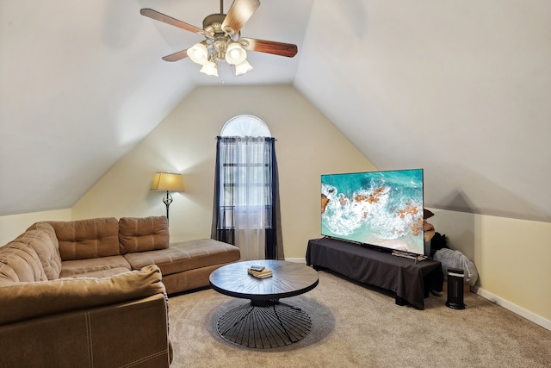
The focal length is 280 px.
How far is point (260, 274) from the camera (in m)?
2.584
